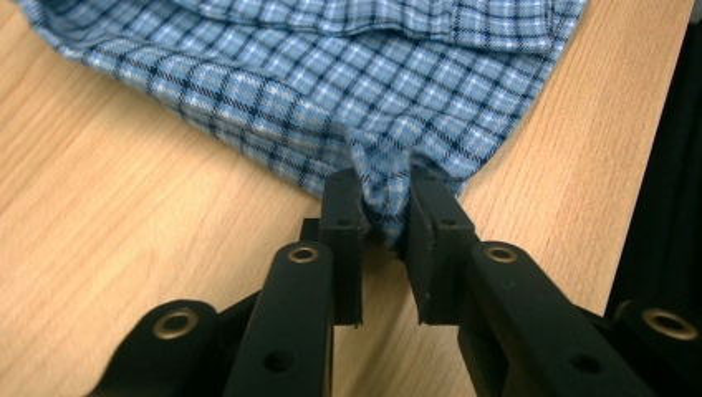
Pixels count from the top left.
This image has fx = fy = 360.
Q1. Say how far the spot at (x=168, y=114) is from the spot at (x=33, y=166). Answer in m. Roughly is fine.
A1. About 0.05 meters apart.

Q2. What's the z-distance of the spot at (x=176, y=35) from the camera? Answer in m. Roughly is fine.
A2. It's 0.12 meters away.

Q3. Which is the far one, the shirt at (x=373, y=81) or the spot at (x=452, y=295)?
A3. Probably the shirt at (x=373, y=81).

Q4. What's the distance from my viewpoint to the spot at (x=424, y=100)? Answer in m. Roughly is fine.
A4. That's 0.11 meters.

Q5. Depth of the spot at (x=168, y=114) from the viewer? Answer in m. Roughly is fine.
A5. 0.13 meters from the camera.

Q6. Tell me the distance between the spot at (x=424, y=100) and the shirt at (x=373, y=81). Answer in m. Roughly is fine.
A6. roughly 0.02 meters

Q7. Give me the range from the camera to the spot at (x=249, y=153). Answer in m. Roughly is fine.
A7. Roughly 0.11 meters.

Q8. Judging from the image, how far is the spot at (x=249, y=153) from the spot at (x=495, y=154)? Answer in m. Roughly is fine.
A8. Just about 0.08 meters.

